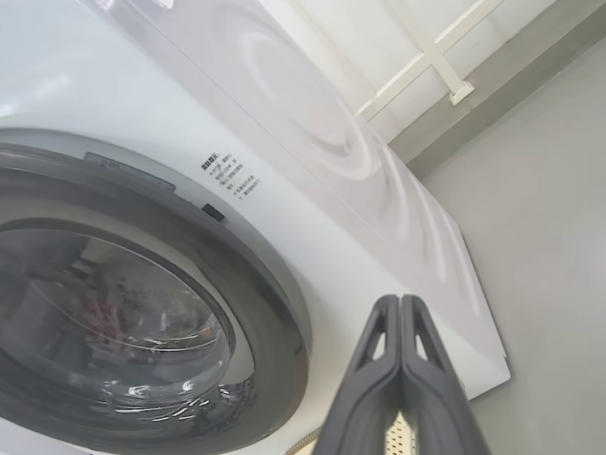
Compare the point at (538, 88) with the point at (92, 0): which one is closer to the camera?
the point at (92, 0)
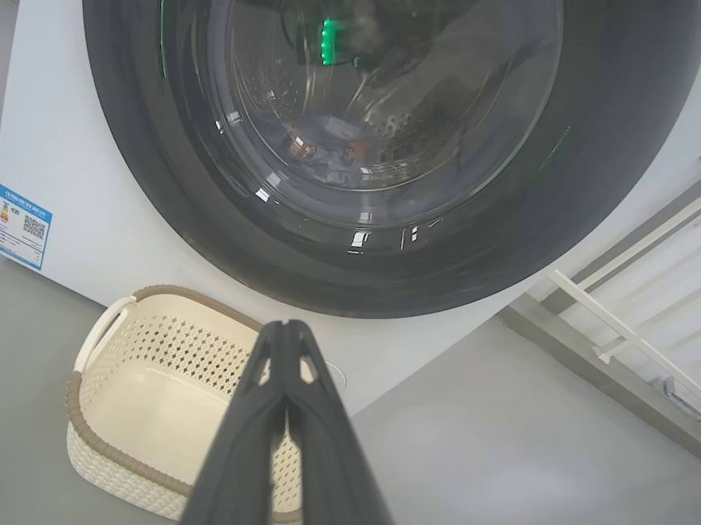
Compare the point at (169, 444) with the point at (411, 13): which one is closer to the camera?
the point at (411, 13)
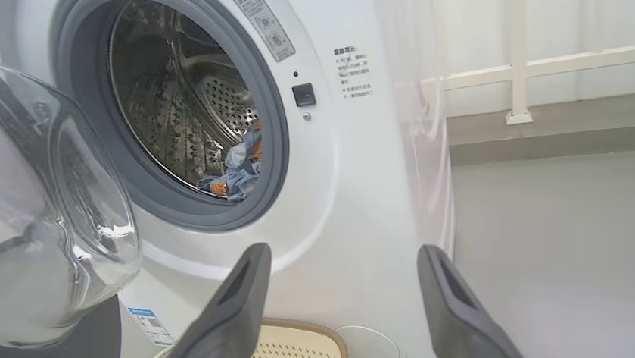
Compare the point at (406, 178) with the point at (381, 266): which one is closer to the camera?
the point at (406, 178)
